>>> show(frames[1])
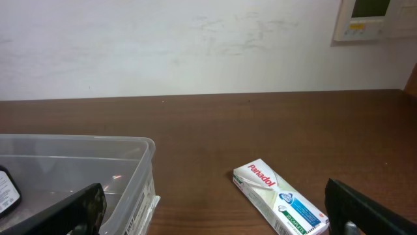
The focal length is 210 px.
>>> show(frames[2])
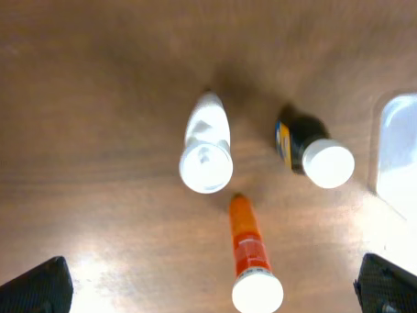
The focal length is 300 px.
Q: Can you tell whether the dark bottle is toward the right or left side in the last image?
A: right
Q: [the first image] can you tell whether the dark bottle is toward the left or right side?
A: left
